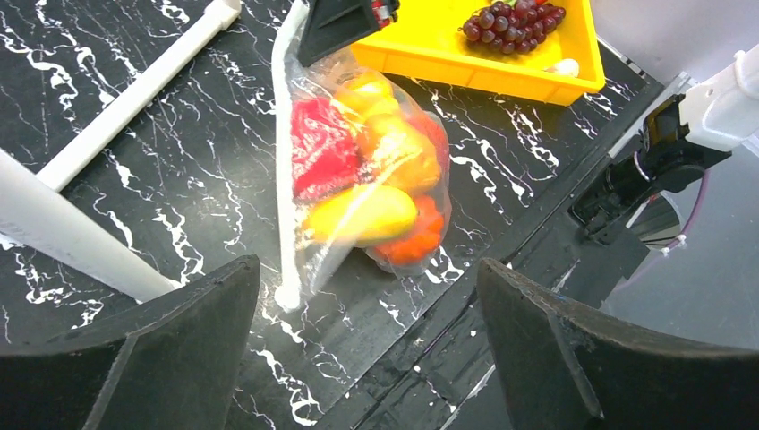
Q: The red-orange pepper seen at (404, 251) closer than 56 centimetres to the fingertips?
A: Yes
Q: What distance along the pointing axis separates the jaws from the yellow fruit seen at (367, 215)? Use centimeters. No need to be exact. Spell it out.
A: Fourteen centimetres
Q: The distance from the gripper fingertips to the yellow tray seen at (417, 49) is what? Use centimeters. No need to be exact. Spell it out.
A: Forty-two centimetres
